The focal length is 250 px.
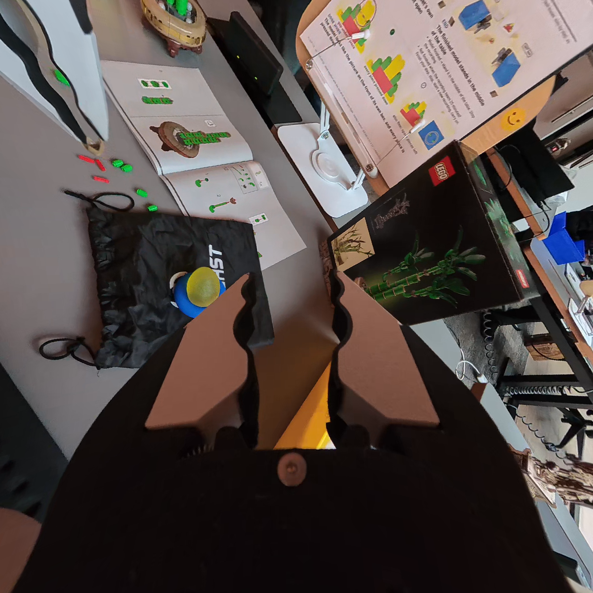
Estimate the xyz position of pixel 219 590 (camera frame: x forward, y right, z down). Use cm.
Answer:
(3.7, -1.2, 4.4)

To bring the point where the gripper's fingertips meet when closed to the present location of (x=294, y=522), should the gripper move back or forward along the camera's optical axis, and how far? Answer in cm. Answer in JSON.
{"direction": "back", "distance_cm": 11.0}

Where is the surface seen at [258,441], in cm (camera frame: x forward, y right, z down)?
(33.3, -5.1, 19.4)

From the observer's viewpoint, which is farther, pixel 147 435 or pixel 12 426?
pixel 12 426

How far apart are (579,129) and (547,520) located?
4188 mm

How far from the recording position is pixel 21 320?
25.2cm

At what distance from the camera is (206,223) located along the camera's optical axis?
1.223 ft

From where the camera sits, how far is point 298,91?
60.3cm

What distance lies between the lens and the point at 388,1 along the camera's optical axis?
343 millimetres

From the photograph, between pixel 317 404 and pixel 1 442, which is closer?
pixel 1 442

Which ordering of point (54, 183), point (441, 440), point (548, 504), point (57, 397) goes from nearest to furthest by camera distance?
1. point (441, 440)
2. point (57, 397)
3. point (54, 183)
4. point (548, 504)

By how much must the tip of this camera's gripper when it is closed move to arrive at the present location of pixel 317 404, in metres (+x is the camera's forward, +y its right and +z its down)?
(0.185, 0.031, 0.159)

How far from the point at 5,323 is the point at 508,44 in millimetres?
640

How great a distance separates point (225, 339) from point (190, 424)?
31 mm

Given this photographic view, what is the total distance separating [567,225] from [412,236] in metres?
2.139

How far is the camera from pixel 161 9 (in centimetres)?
39.0

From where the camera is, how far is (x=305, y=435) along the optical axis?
0.299 meters

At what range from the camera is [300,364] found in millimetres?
398

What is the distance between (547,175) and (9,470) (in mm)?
1782

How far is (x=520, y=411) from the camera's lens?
2098 mm

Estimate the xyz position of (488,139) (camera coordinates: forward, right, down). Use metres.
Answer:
(0.341, 0.263, -0.215)

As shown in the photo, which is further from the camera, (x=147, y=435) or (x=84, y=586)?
(x=147, y=435)

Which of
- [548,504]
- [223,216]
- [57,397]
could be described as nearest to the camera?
[57,397]

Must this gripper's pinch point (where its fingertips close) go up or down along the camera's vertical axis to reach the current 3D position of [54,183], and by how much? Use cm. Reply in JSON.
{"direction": "up", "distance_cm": 12.2}

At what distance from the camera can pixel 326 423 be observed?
0.285 m

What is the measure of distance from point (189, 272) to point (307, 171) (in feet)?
1.125

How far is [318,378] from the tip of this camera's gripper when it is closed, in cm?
29.5
